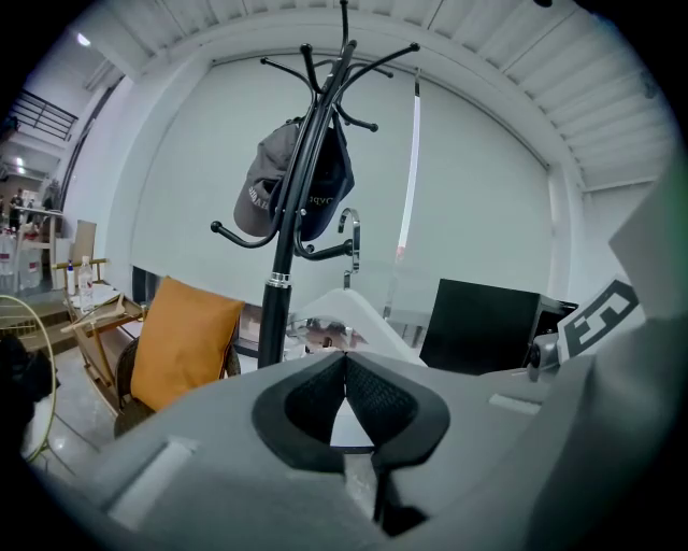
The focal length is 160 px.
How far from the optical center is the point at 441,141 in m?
0.751

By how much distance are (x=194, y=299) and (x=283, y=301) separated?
504mm

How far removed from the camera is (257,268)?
71.9 cm

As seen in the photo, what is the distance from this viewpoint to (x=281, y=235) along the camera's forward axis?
0.267 meters

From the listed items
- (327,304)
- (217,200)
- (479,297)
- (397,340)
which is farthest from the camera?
(217,200)

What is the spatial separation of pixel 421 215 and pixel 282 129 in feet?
2.386

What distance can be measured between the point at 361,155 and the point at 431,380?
93.2cm

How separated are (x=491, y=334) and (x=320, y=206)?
0.533 m

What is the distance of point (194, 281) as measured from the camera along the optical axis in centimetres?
69.3

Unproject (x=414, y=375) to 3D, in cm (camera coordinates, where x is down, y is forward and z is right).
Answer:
(4.6, 6.3, 3.2)

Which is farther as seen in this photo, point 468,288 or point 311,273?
point 311,273

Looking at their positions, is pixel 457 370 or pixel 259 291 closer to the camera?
pixel 457 370

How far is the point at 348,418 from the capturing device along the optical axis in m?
0.604

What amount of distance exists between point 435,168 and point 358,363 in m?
1.066

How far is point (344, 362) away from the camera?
0.099 m

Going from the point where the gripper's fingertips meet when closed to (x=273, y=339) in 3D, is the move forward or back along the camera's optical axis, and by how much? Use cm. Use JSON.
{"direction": "forward", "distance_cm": 16.6}

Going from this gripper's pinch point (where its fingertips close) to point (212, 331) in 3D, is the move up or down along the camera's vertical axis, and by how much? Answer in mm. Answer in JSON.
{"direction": "down", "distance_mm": 147}

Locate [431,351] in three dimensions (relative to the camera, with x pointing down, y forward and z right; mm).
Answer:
(288, 527, 323)

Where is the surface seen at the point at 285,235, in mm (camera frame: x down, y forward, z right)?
(-66, 264, -101)

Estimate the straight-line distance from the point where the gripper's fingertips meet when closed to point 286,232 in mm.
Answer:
224

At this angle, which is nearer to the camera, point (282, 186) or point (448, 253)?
point (282, 186)

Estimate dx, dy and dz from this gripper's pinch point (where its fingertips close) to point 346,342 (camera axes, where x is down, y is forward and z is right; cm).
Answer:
(46.0, 104.0, 0.9)

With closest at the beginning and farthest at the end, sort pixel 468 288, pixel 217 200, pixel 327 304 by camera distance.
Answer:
pixel 327 304 < pixel 468 288 < pixel 217 200

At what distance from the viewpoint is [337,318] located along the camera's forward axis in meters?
0.196

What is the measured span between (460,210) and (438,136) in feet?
1.652

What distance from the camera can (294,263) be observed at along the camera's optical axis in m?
0.729

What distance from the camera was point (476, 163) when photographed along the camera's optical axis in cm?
77.9
